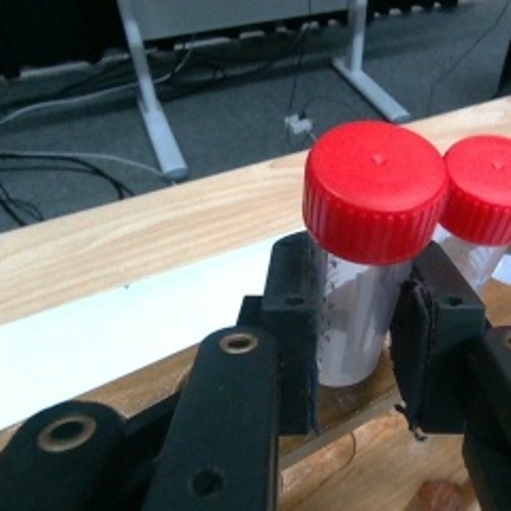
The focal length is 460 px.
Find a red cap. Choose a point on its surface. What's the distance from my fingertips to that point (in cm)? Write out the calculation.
Where the fingertips would meet: pixel (348, 286), depth ≈ 11.4 cm
Red cap: pixel (375, 175), depth ≈ 6.2 cm
Ahead = object depth - fingertip depth = 6.2 - 11.4 = -5.2 cm
Right of the fingertips ≈ -0.1 cm
Down from the fingertips ≈ -1.8 cm
Straight-line distance = √(ahead² + right² + down²) = √((-5.2)² + (-0.1)² + (-1.8)²) = 5.5 cm
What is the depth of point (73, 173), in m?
1.332
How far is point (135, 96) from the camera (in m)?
1.642
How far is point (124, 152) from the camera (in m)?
1.406
